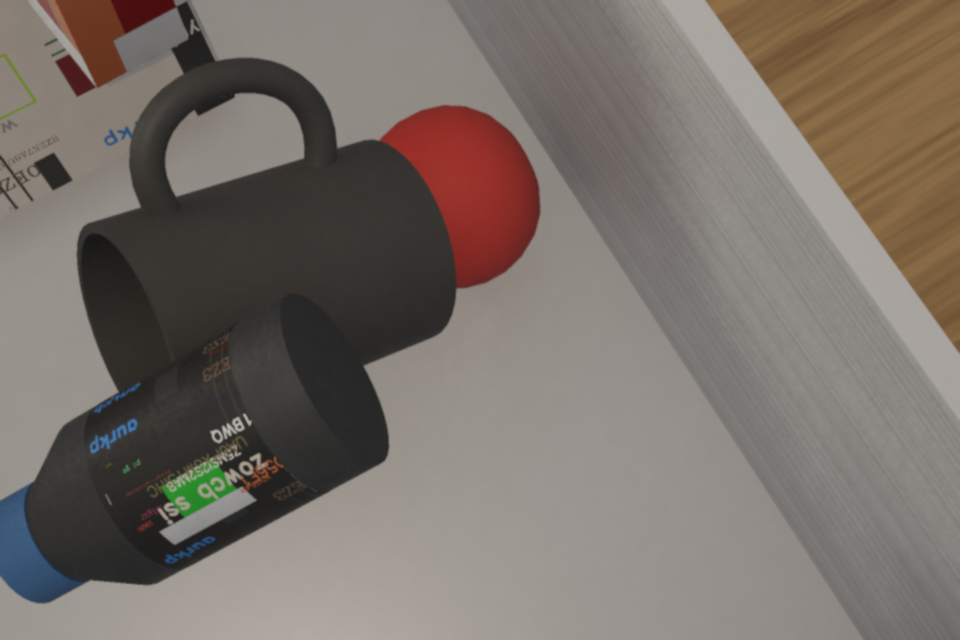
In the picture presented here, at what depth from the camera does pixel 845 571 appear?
1.347 feet

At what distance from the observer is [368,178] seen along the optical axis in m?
0.379

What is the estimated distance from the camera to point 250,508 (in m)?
0.306

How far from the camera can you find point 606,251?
472mm

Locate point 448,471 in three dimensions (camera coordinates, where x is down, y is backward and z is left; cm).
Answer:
(5.3, -44.8, 1.1)

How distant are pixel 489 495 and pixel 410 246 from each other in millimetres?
111

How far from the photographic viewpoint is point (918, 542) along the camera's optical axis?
34.1cm

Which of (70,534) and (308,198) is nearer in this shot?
(70,534)

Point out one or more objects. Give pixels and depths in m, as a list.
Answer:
- mug [264,237]: 0.355 m

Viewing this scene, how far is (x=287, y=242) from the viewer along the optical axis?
35.7 cm

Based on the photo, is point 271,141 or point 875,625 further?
point 271,141

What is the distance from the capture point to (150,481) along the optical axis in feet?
0.989

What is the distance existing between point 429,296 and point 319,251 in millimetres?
40

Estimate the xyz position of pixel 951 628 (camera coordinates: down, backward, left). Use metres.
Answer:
(0.085, -0.351, -0.130)

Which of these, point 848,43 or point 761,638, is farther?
point 848,43

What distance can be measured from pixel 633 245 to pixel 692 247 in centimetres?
5.6

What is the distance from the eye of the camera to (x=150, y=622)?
433 mm

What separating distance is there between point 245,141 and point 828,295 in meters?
0.254
